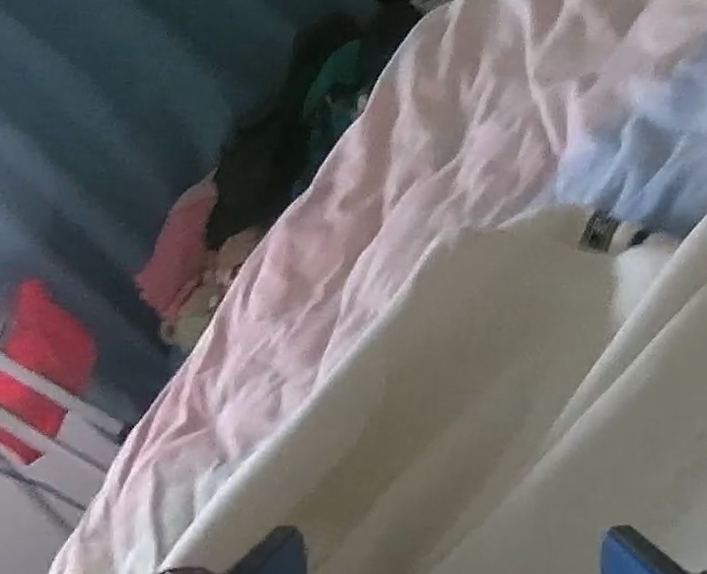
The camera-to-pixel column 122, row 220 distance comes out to 1.59 meters.
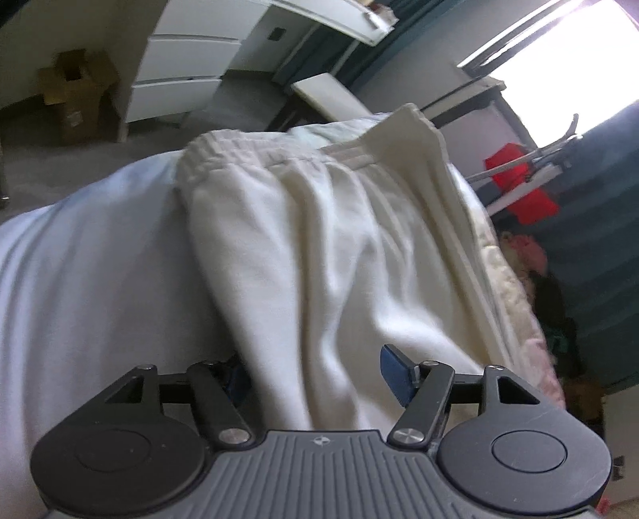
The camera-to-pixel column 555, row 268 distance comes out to 1.32 meters.
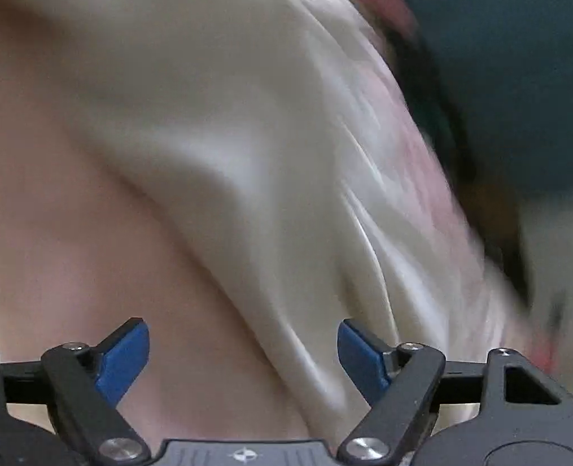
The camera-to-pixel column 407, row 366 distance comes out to 0.09 meters.
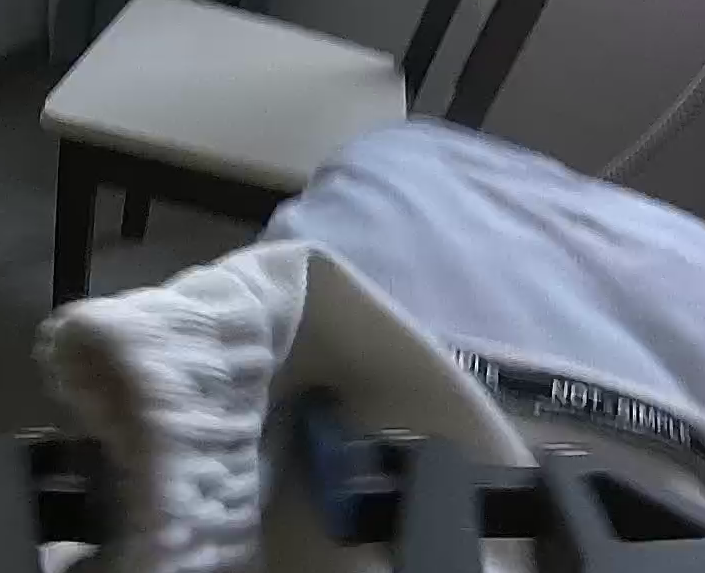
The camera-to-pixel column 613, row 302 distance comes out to 0.25 meters.
